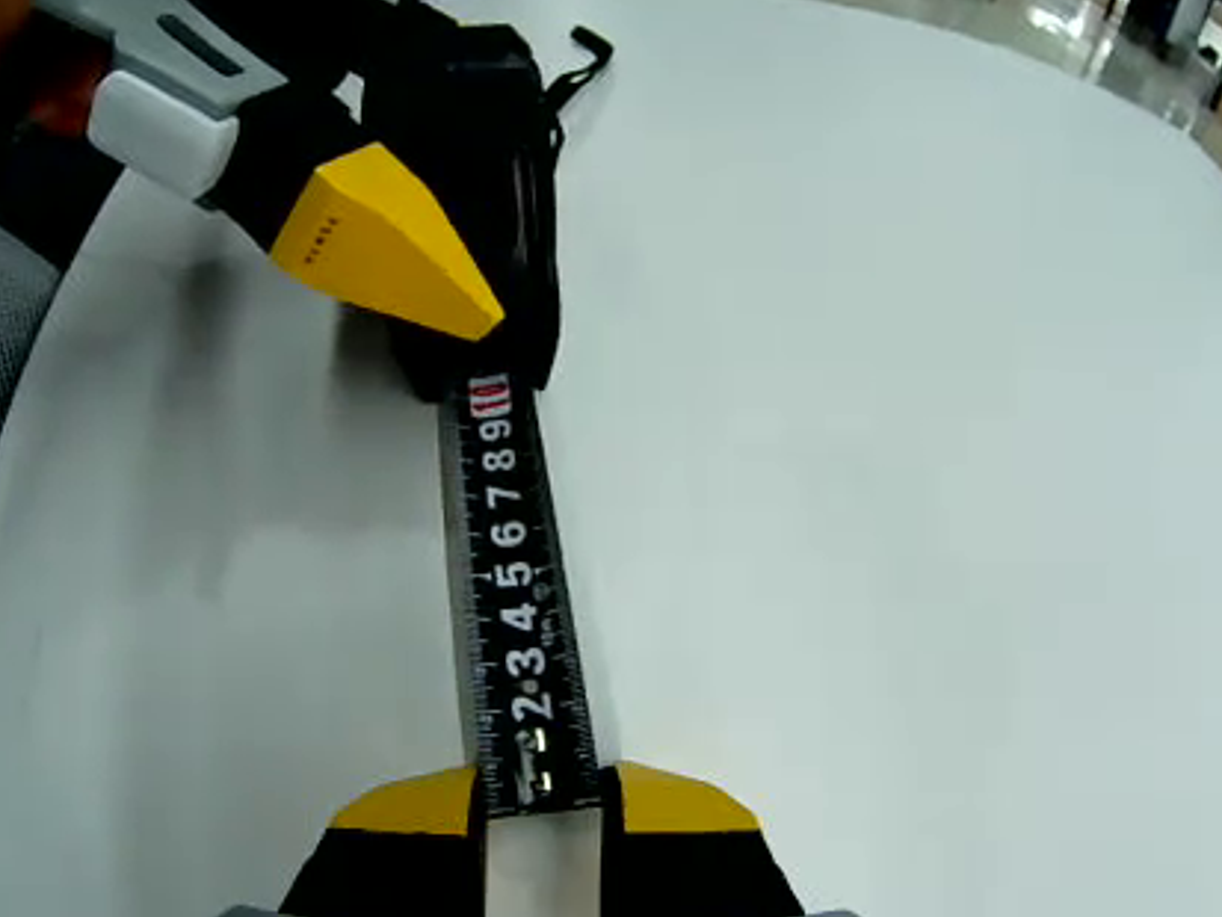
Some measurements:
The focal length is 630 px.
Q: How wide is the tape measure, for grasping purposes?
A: 2.3 centimeters.
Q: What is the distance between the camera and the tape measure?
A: 11.6 centimeters.
